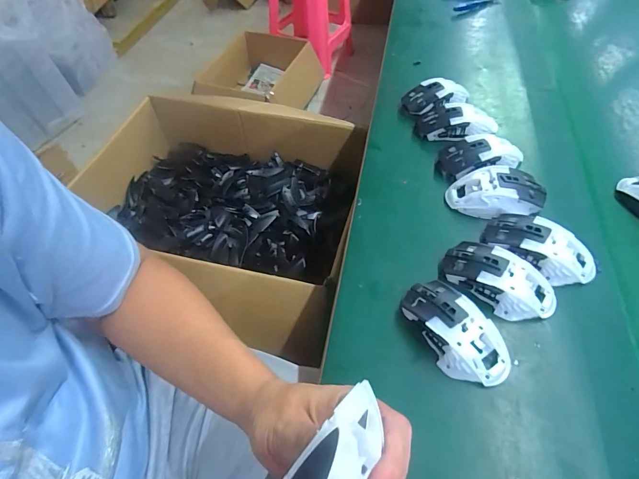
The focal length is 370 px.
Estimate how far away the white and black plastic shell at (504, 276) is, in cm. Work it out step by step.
Edge pixels: (449, 248), (552, 315)
Real span: about 13.1 cm
Span in pixels = sqrt((552 - 449)^2 + (315 - 248)^2) = 123 px
Depth = focal length * real span / span in pixels = 370 * 13.1 / 123 = 39.4 cm
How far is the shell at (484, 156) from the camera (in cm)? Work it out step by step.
Edge pixels: (434, 169), (520, 150)
Real span: about 12.1 cm
Span in pixels = sqrt((520 - 434)^2 + (169 - 150)^2) = 88 px
Depth = focal length * real span / span in pixels = 370 * 12.1 / 88 = 50.9 cm
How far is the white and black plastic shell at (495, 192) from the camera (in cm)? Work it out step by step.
Edge pixels: (444, 199), (545, 188)
Real span: about 12.9 cm
Span in pixels = sqrt((545 - 444)^2 + (199 - 188)^2) = 102 px
Depth = focal length * real span / span in pixels = 370 * 12.9 / 102 = 46.8 cm
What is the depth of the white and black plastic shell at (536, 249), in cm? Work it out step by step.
Edge pixels: (493, 218), (593, 278)
Real span: about 13.1 cm
Span in pixels = sqrt((593 - 493)^2 + (278 - 218)^2) = 117 px
Depth = focal length * real span / span in pixels = 370 * 13.1 / 117 = 41.4 cm
